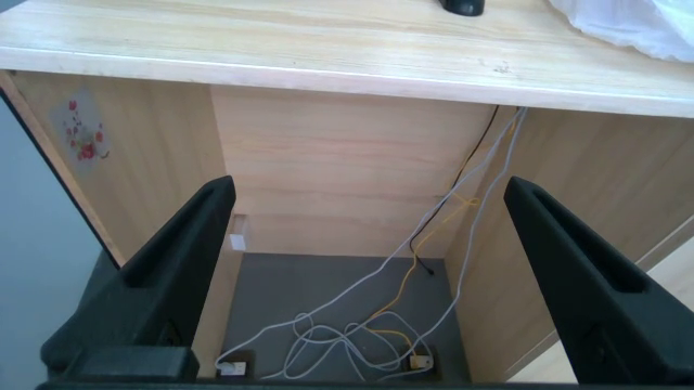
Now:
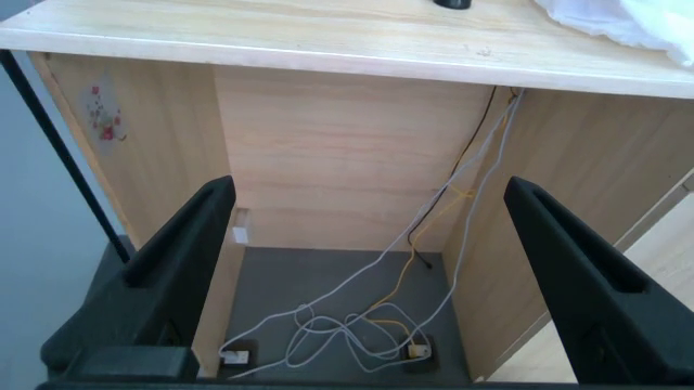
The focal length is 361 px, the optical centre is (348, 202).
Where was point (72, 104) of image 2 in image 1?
[44, 123]
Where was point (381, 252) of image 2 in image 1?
[383, 260]
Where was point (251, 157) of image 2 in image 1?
[248, 163]
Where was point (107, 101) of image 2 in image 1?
[87, 116]
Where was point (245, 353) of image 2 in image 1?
[242, 364]
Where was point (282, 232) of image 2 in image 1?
[281, 238]
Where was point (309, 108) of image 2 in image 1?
[309, 114]
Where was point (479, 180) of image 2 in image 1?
[485, 187]
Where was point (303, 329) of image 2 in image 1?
[301, 339]
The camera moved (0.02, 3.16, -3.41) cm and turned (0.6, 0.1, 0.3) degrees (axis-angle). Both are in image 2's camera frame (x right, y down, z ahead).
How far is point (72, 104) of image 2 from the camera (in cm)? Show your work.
In image 1: (44, 123)
Lens distortion: small
With the camera's turn undone = (44, 123) rotated by (-0.6, -0.1, -0.3) degrees = (43, 128)
Disparity in x = 43 - 72 = -29 px
Pixels from centre = 43 - 348 = -305 px
Depth = (focal length × move right - pixels from centre × move ahead) / disparity = (361 × 0.02 - (-305) × (-3.41)) / (-29) = (7.22 - 1040.05) / (-29) = -1032.83 / (-29) = 35.6 cm
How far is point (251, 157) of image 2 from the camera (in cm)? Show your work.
In image 1: (248, 163)
Lens distortion: small
With the camera's turn undone = (248, 163) rotated by (-0.6, -0.1, -0.3) degrees = (247, 167)
Disparity in y = 167 - 157 = 10 px
Pixels from centre = 167 - 202 = -35 px
Depth = (focal length × move down - pixels from centre × move ahead) / disparity = (361 × 3.16 - (-35) × (-3.41)) / 10 = (1140.76 - 119.35) / 10 = 1021.41 / 10 = 102.1 cm
